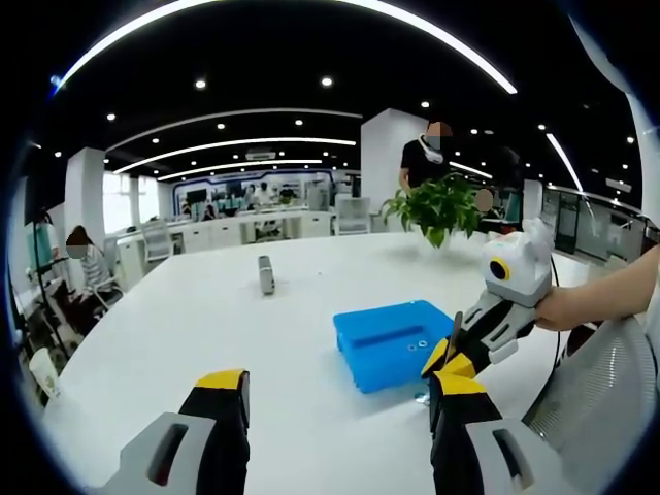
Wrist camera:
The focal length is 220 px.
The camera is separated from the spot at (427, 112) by 282 centimetres.
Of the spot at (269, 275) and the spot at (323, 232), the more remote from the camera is the spot at (323, 232).
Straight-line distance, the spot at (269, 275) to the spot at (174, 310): 26 centimetres.
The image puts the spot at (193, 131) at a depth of 292 centimetres.
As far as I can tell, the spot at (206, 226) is 221 centimetres from the camera.
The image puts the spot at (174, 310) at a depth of 39 centimetres.
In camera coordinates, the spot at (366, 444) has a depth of 16 centimetres.
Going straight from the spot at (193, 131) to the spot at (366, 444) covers 502 centimetres.
